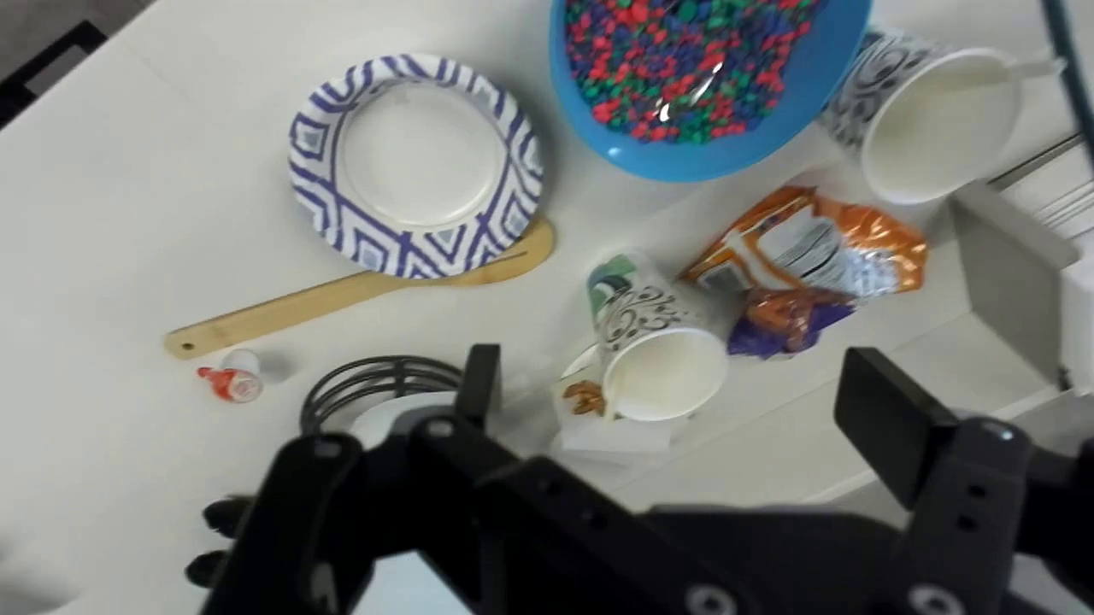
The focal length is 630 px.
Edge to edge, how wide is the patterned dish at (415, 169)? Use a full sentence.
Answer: From the image, the width of the patterned dish at (415, 169) is estimated at 14.8cm.
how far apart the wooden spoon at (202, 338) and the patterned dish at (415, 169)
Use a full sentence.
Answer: The distance from the wooden spoon at (202, 338) to the patterned dish at (415, 169) is 21.2cm.
